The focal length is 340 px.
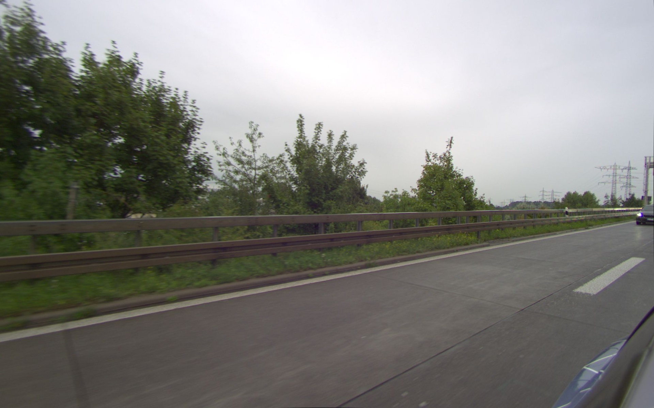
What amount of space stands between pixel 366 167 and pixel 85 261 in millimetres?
12545

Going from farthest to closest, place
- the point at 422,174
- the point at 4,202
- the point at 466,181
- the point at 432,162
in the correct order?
the point at 422,174, the point at 432,162, the point at 466,181, the point at 4,202

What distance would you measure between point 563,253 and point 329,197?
29.1ft

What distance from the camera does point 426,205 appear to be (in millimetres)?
22325

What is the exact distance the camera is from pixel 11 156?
8529mm

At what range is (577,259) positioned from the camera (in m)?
8.80

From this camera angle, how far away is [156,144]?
401 inches

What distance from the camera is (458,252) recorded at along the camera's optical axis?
1002 centimetres

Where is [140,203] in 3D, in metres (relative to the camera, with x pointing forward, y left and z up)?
(10.17, 5.49, -0.11)

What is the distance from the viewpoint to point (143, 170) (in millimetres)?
10570

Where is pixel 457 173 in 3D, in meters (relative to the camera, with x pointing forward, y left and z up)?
(22.88, -9.11, 1.76)

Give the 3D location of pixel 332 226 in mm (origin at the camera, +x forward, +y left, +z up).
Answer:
(14442, -417, -1077)

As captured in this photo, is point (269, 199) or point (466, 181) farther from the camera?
point (466, 181)

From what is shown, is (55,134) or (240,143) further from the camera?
(240,143)

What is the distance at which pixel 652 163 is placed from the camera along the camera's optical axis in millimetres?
56478

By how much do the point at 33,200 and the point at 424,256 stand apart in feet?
29.6

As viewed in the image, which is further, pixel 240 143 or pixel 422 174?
pixel 422 174

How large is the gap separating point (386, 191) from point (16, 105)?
741 inches

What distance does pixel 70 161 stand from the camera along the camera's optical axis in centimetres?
890

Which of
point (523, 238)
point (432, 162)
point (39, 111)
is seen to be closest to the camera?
point (39, 111)

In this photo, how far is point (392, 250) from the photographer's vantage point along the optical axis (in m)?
8.88

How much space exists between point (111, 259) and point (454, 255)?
7990 millimetres

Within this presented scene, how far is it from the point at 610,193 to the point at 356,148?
190ft
